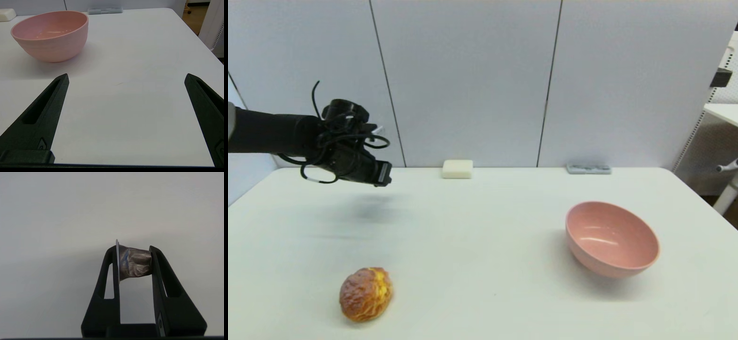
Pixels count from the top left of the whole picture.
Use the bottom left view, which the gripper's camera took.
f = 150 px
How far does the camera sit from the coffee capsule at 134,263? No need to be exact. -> Approximately 11 cm
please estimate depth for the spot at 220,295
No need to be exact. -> Approximately 17 cm
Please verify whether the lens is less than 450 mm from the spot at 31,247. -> Yep
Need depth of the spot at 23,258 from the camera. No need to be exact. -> Approximately 19 cm
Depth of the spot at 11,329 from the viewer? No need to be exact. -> Approximately 19 cm
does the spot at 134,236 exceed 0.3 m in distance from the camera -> Nope
